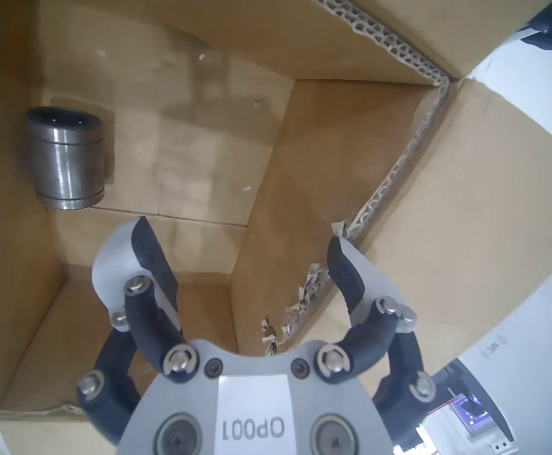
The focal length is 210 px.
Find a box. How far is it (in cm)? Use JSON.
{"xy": [302, 151], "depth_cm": 17.8}
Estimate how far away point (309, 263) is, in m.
0.154
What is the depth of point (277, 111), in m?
0.206
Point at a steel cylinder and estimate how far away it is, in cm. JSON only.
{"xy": [66, 157], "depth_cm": 14.4}
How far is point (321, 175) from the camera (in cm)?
15.2
